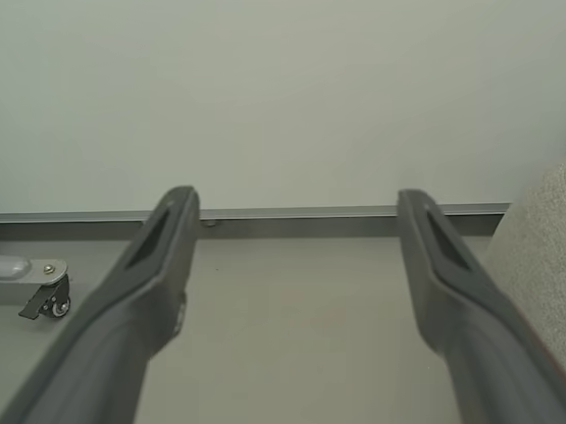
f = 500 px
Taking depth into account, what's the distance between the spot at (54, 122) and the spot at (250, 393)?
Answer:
Roughly 45.5 centimeters.
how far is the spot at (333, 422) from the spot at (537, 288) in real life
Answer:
Approximately 32.9 centimeters.
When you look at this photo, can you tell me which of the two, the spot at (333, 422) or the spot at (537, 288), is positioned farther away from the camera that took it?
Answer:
Probably the spot at (333, 422).
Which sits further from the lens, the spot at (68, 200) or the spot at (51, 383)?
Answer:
The spot at (68, 200) sits farther back.
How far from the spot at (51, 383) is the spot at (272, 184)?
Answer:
Somewhere around 67.3 centimeters.
